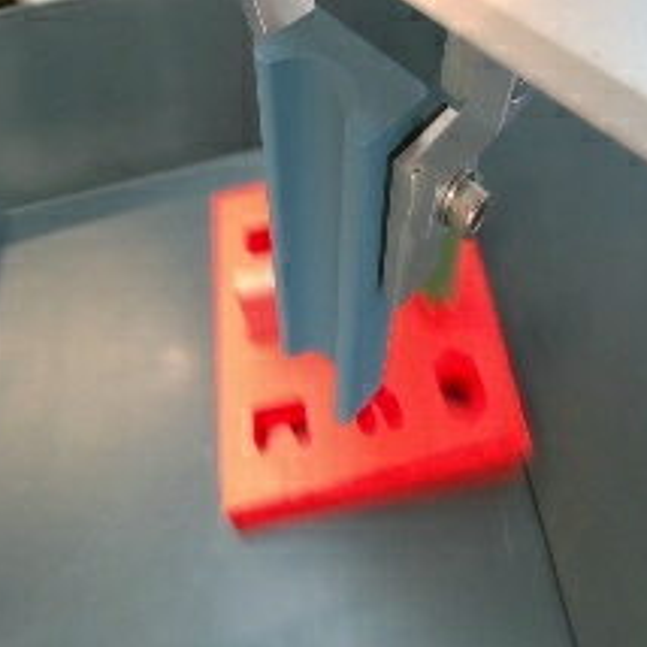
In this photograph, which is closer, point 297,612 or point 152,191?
point 297,612

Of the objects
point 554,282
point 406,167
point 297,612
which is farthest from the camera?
point 554,282

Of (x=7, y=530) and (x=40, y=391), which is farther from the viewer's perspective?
(x=40, y=391)

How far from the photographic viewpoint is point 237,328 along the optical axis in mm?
400

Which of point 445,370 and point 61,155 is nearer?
point 445,370

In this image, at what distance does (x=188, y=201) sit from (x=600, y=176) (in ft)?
1.317

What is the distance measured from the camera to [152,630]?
0.362 metres

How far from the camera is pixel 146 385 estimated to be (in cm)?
44.2

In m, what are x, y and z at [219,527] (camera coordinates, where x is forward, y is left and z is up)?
(0.388, 0.085, -0.125)

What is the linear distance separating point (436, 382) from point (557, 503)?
113 mm

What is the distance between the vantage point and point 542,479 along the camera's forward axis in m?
0.368

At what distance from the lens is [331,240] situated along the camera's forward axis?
145 millimetres

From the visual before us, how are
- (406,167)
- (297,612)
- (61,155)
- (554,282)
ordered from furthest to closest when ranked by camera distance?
(61,155) → (554,282) → (297,612) → (406,167)

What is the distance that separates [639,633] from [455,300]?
0.211m

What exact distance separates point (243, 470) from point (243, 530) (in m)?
0.055

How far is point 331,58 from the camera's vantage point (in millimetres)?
112

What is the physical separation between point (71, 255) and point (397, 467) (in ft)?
1.271

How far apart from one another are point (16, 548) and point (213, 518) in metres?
0.164

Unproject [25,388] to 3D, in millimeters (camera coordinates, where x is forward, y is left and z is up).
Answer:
(449, 283, -46)

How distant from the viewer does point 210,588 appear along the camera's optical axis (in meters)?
0.371

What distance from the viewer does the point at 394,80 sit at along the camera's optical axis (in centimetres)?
10.8

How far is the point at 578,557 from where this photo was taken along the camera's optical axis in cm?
33.8

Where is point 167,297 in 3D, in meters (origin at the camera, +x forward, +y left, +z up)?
(0.478, 0.157, 0.020)
